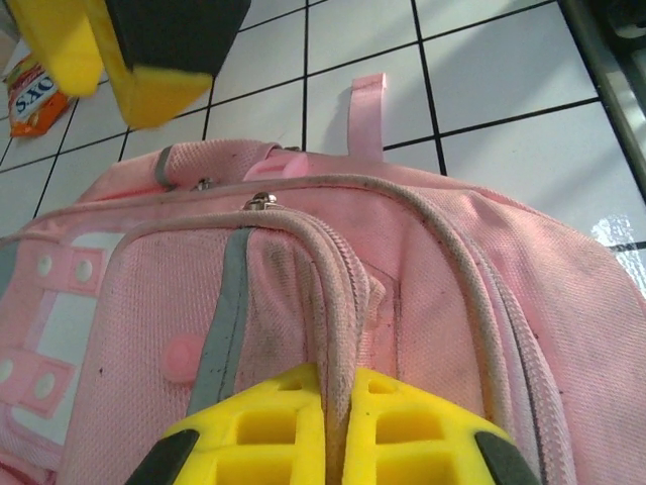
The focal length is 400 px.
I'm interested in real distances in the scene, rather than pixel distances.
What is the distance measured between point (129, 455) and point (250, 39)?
400 mm

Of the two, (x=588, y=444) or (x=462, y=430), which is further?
(x=588, y=444)

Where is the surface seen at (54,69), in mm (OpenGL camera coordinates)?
(-130, 85, -192)

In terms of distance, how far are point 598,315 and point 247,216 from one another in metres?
0.098

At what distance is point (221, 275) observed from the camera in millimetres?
115

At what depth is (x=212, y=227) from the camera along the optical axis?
0.123m

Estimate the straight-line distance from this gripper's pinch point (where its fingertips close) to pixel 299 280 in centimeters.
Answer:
2.7

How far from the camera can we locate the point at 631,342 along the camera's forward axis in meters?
0.102

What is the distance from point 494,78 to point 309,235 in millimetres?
250

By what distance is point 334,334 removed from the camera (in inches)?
3.13

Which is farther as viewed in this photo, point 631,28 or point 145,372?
point 631,28

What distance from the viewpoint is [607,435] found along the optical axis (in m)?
0.093

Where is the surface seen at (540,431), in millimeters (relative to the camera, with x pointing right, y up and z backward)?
(46, -39, -83)

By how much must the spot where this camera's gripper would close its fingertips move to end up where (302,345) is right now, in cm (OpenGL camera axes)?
(-0.6, 1.1, -0.1)

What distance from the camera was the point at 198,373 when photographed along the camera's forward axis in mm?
105

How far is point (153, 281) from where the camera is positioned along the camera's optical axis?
0.418 ft

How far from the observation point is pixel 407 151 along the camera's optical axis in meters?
0.279

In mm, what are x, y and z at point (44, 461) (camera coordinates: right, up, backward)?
(-123, -96, -175)

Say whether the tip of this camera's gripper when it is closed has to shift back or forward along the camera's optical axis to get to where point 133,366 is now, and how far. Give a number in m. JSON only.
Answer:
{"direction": "forward", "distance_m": 0.023}

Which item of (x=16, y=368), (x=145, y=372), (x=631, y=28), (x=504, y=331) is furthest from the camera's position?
(x=631, y=28)

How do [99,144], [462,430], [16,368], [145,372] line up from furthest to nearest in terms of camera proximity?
[99,144]
[16,368]
[145,372]
[462,430]

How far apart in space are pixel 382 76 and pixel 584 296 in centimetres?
25.7

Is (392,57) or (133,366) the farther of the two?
(392,57)

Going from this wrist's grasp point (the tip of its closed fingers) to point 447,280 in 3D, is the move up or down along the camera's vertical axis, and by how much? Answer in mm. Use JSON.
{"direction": "up", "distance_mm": 25}

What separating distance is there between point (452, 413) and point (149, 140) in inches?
15.73

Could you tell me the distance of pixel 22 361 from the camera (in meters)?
0.205

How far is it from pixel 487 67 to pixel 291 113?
0.155 m
